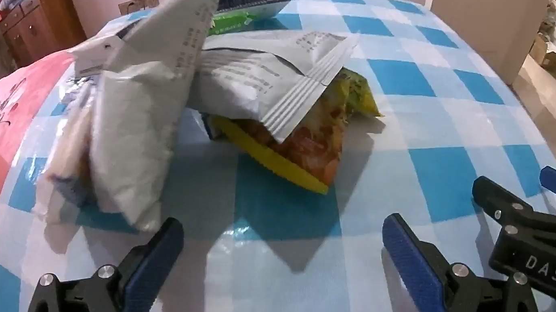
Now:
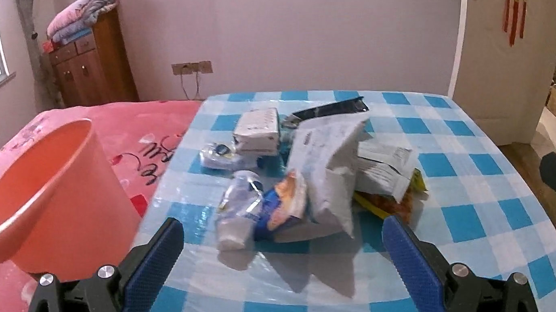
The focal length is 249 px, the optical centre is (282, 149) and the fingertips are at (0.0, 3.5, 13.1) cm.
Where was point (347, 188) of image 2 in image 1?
[148, 107]
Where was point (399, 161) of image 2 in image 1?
[308, 51]
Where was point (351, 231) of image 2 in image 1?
[141, 207]
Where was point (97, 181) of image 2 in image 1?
out of view
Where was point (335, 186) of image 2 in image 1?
[112, 107]
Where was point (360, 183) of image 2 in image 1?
[204, 95]
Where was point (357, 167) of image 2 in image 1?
[197, 63]
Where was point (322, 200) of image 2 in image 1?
[93, 141]
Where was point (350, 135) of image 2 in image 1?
[172, 2]
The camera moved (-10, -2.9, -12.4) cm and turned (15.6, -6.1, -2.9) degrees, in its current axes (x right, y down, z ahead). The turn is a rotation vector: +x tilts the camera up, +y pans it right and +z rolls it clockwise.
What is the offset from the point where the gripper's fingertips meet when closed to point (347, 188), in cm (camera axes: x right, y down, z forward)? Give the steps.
Same point in image 1: (148, 107)
Lens distortion: noticeable, but triangulation still works here
With the camera's turn undone = (148, 107) rotated by (-15.6, 6.1, 2.9) degrees = (182, 170)
Disparity in x = 182 - 347 = -165 px
Pixels from centre = 182 - 282 = -100 px
Depth = (focal length * move right - pixels from centre * move ahead) / disparity = (249 * (-10) - (-100) * (-12.4)) / (-165) = (-2490 - 1240) / (-165) = -3730 / (-165) = 22.6 cm
Right of the camera ~ 6.1 cm
Down from the camera ~ 3.7 cm
From the fingertips = (right, down, depth) - fingertips = (6.1, 3.7, 22.6) - (0.0, 3.5, 13.1) = (6.1, 0.2, 9.5) cm
Between the fingers? no
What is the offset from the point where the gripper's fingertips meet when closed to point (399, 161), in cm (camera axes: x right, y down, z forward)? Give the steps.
Same point in image 1: (308, 51)
Lens distortion: too large to triangulate
Estimated depth ~ 25.1 cm
Right of the camera ~ 12.9 cm
Down from the camera ~ 1.3 cm
From the fingertips = (right, down, depth) - fingertips = (12.9, 1.3, 25.1) - (0.0, 3.5, 13.1) = (12.9, -2.2, 12.0) cm
Between the fingers? no
